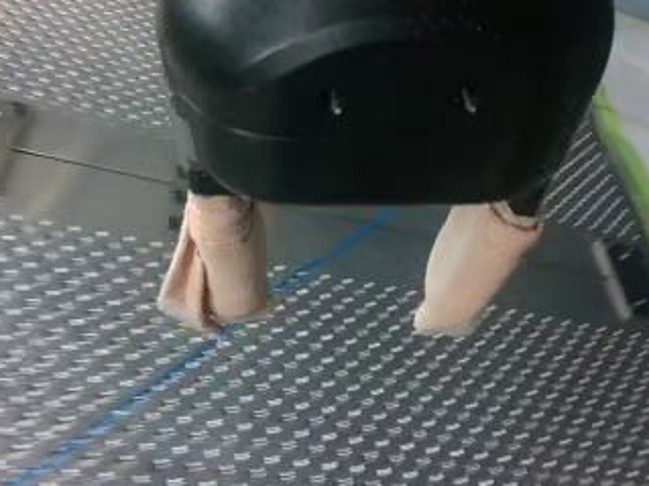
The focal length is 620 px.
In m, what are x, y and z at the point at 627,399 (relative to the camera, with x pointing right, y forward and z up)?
(0.264, 0.542, -0.137)

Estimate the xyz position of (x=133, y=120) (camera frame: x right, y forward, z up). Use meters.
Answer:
(-0.171, 0.554, 0.109)

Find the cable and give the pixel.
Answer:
(161, 377)

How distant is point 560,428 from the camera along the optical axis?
1.633ft

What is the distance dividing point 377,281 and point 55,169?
277mm

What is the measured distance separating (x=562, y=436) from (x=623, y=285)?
0.215 metres

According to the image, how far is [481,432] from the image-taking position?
469 millimetres

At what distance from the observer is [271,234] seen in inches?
20.56

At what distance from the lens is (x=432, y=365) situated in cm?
49.3

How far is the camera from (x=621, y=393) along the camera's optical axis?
0.545 metres

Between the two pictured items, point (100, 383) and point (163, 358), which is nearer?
point (100, 383)

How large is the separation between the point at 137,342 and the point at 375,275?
211 millimetres

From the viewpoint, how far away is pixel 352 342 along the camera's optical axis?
48.0 centimetres

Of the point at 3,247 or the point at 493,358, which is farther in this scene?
the point at 493,358

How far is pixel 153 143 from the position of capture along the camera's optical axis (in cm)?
54.5

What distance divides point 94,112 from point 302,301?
25.0 cm

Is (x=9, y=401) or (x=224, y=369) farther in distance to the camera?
(x=224, y=369)

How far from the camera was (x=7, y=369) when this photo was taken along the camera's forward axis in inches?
14.88
